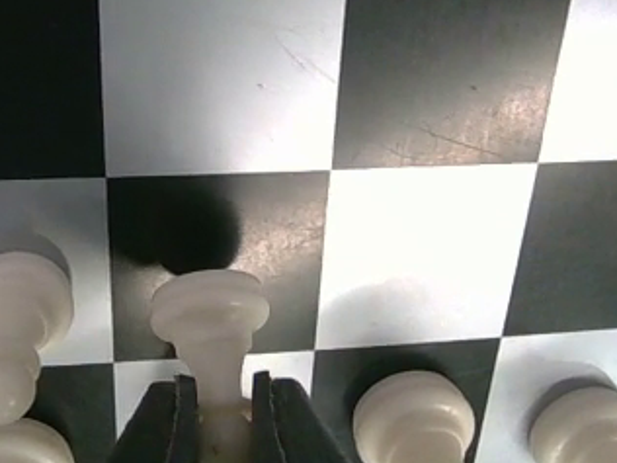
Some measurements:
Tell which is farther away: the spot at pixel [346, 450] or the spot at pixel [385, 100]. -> spot at pixel [346, 450]
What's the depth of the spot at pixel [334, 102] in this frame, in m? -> 0.105
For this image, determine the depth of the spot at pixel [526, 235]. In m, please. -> 0.123
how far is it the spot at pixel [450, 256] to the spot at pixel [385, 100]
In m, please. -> 0.029
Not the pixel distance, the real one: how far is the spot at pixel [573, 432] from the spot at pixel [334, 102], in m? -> 0.073
